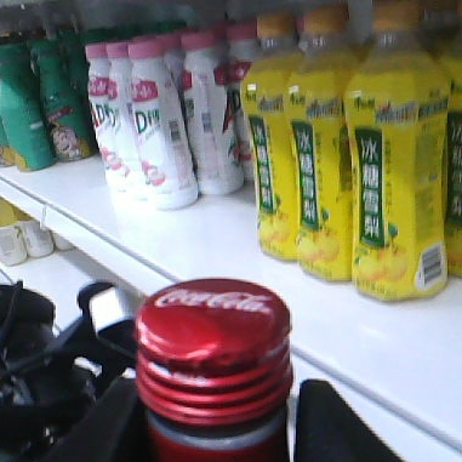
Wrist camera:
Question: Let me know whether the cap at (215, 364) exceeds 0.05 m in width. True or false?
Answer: false

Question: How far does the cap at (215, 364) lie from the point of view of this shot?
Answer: 9.1 cm from the camera.

